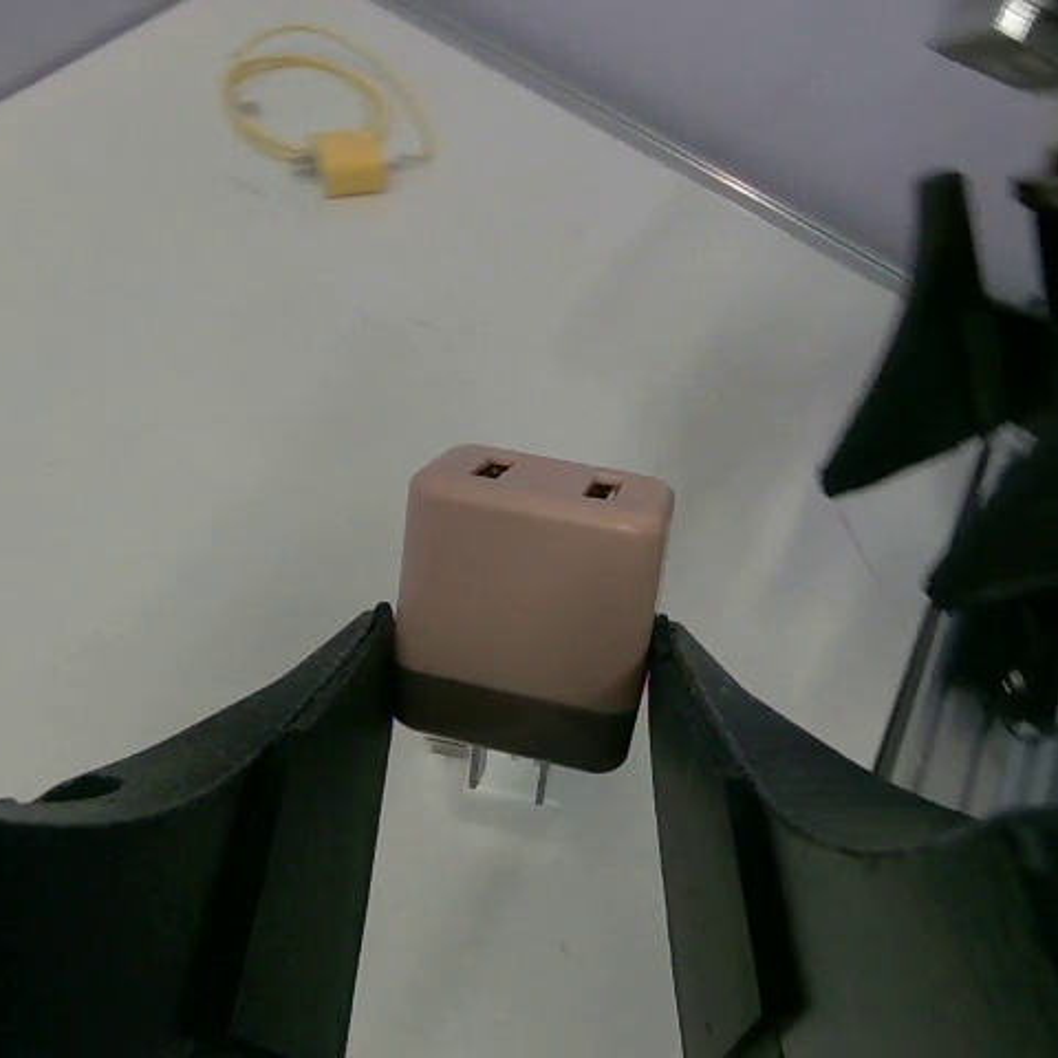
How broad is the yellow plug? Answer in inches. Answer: 1.9
